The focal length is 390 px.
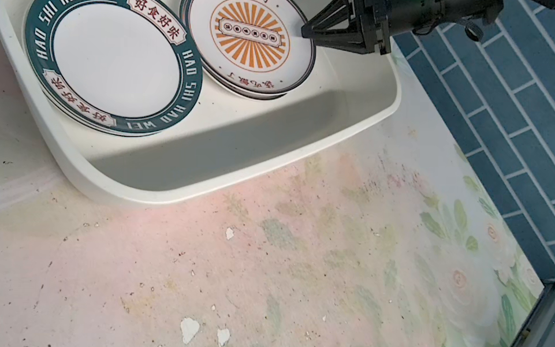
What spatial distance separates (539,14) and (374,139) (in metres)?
0.344

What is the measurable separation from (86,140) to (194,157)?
0.113 metres

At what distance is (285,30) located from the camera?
1.759ft

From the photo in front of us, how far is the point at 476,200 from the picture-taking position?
73.6cm

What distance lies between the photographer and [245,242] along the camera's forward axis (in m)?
0.414

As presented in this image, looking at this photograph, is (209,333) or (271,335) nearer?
(209,333)

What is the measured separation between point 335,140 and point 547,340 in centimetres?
51.3

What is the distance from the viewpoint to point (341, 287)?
1.564ft

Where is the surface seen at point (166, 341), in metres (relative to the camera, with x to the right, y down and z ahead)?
(-0.098, 0.134, 0.329)

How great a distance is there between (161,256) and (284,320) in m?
0.143

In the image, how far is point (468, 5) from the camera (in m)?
0.455

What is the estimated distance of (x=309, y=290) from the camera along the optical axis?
1.460 ft

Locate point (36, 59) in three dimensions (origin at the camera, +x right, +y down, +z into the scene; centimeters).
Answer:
(-21.1, -9.2, 30.1)

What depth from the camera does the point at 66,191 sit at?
31.5 cm

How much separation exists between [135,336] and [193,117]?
215mm

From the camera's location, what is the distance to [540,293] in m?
0.758

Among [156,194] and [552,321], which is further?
[552,321]

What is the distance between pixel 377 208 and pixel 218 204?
25.2 cm

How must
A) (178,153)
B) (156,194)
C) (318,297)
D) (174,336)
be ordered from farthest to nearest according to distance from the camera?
1. (318,297)
2. (178,153)
3. (174,336)
4. (156,194)

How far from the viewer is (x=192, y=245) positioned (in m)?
0.375

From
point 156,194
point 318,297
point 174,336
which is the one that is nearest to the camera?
point 156,194

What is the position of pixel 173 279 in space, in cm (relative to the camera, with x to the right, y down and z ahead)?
(-9.8, 9.1, 35.1)

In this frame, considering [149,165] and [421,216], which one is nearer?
[149,165]
